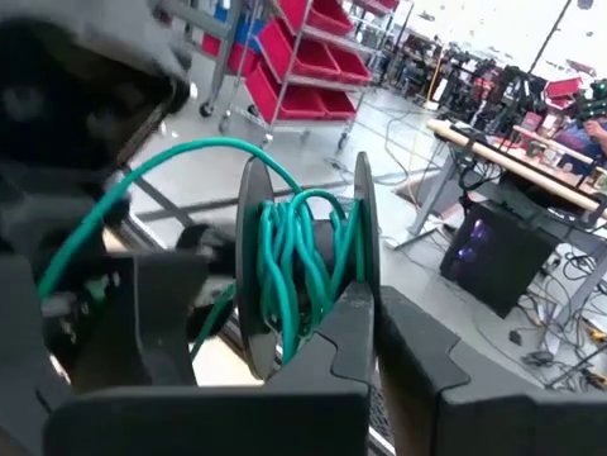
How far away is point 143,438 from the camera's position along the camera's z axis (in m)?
0.037

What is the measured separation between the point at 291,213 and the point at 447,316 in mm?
2050

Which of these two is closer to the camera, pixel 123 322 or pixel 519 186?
pixel 123 322

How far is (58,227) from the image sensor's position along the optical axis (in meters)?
0.127

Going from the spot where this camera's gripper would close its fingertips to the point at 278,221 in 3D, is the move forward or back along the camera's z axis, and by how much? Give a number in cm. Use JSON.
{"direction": "forward", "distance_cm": 2.1}

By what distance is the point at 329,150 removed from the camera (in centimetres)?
369.4

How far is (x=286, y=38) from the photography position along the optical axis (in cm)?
276.6

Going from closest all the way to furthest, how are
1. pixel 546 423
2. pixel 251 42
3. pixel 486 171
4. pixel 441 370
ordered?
pixel 546 423 < pixel 441 370 < pixel 486 171 < pixel 251 42

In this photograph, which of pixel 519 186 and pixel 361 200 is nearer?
pixel 361 200

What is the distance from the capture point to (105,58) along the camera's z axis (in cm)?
11.6

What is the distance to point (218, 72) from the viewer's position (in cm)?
320.5

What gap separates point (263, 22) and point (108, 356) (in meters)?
3.214

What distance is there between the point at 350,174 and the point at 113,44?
3.275 metres

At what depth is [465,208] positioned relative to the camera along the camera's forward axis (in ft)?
7.676

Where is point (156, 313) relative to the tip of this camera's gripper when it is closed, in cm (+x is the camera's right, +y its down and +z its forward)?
(-6.2, 0.6, 1.5)

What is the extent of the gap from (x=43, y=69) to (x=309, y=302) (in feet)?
0.308

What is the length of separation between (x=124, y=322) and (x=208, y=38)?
11.975ft

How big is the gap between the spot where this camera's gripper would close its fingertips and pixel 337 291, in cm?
1.4

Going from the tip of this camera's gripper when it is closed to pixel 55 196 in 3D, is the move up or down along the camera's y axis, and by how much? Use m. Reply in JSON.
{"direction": "up", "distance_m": 0.029}

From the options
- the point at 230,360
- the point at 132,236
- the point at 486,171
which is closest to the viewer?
the point at 230,360

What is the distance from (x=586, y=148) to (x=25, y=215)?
7.682 ft

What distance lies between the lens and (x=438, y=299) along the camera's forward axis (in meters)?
2.098

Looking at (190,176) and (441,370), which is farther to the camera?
(190,176)

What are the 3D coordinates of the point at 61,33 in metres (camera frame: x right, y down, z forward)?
(-0.060, -0.048, 0.106)

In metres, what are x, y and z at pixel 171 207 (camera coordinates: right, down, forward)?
(-0.634, -0.101, 2.035)

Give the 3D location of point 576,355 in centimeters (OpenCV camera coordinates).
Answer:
(142.2, 66.4, 200.3)

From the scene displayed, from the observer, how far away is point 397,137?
4.545 metres
